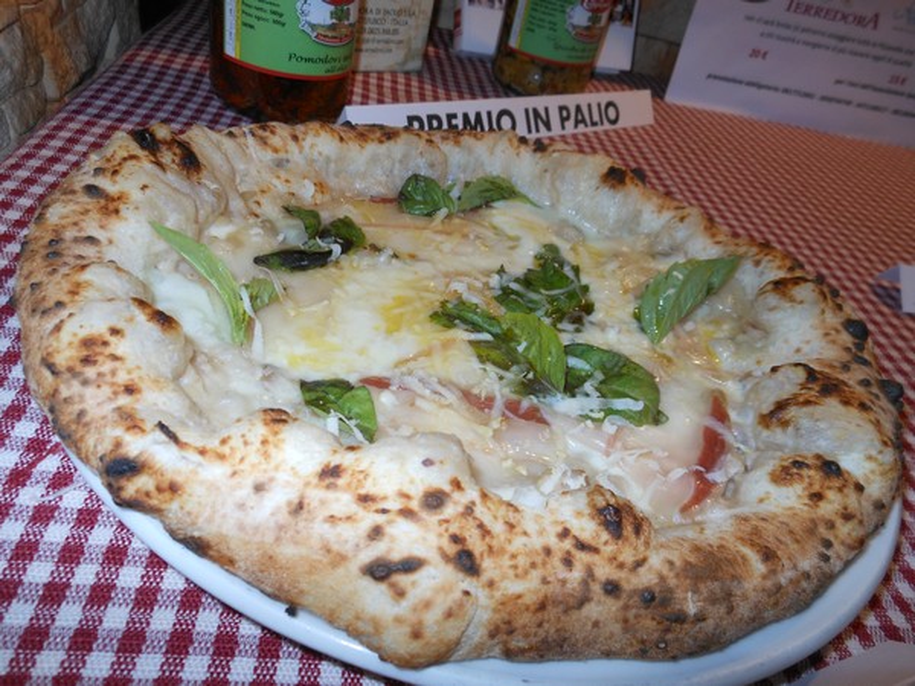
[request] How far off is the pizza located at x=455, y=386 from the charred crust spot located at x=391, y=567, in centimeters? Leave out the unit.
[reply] 9.4
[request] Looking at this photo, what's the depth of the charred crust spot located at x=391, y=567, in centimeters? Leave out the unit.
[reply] 33.1
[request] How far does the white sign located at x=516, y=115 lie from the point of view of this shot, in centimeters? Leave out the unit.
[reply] 65.1
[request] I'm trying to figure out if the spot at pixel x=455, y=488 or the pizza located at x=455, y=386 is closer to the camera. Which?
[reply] spot at pixel x=455, y=488
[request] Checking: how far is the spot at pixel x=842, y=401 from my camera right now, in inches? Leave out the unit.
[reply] 16.7
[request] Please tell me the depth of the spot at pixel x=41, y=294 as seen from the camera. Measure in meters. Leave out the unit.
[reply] 0.373
